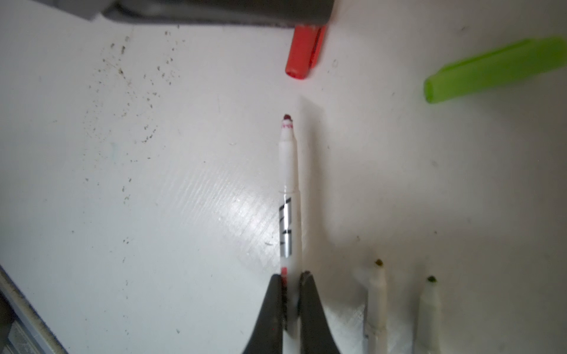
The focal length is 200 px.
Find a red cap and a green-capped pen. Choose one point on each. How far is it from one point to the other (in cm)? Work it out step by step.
Red cap: at (308, 34), depth ≈ 9.0 cm
Green-capped pen: at (511, 60), depth ≈ 7.5 cm
Difference across the image ≈ 7.7 cm
Depth difference = 9.0 - 7.5 = 1.5 cm
Straight-line distance = √(difference across the image² + depth difference²) = √(7.7² + 1.5²) = 7.8 cm
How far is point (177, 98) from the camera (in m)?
0.121
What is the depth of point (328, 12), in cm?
8.0
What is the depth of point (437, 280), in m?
0.091
